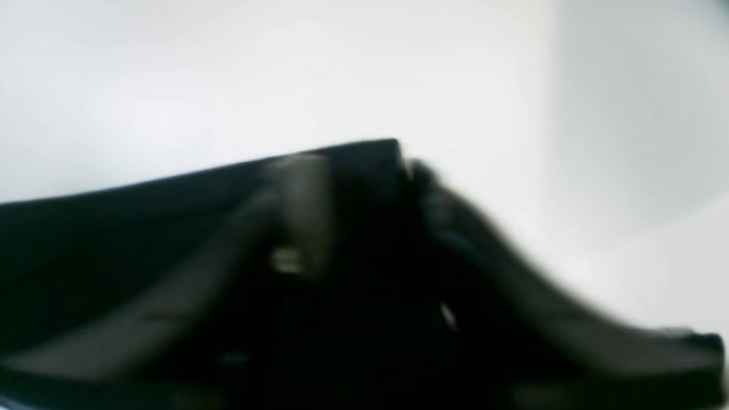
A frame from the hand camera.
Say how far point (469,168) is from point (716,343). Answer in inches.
Approx. 4.1 inches

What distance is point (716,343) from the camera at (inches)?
Approx. 4.3 inches

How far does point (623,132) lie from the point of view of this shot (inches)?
Approx. 4.7 inches

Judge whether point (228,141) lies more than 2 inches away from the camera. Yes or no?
Yes

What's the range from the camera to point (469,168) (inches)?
Approx. 4.7 inches

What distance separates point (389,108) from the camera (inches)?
Approx. 4.8 inches

